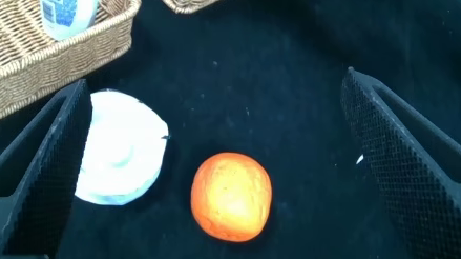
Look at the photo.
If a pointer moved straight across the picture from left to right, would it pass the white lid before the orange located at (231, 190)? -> Yes.
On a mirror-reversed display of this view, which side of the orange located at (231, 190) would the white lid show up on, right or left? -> Right.
